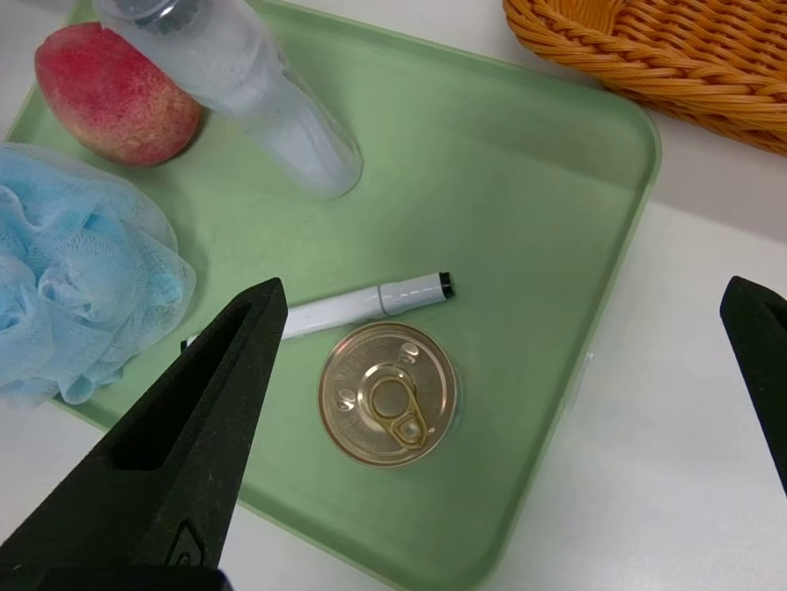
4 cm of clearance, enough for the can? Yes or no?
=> no
